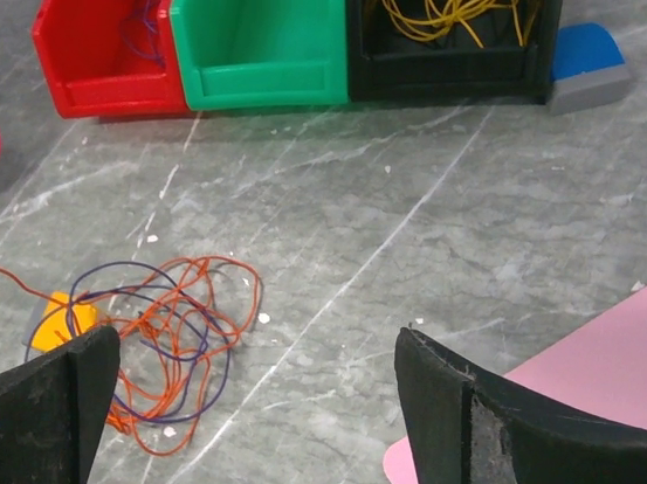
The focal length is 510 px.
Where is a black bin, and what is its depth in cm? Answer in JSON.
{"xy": [401, 69], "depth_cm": 32.2}
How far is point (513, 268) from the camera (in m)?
0.300
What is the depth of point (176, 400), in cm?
33.2
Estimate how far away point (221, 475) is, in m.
0.307
